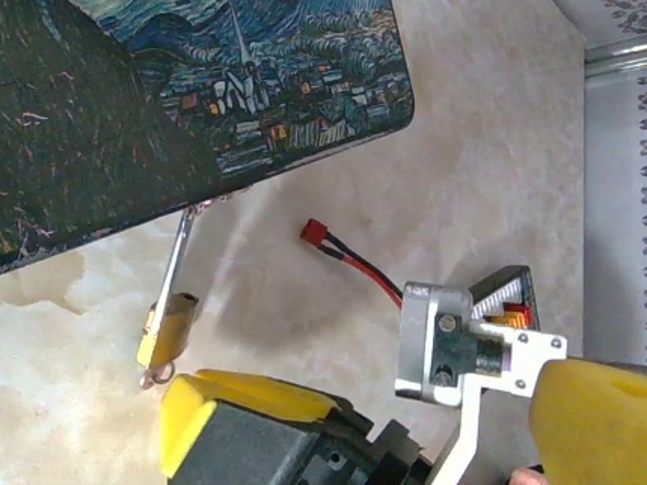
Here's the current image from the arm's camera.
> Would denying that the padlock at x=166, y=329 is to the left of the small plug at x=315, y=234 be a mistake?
yes
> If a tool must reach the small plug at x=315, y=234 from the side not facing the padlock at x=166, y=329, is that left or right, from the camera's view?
right
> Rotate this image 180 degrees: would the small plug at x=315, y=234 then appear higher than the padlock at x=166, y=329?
no
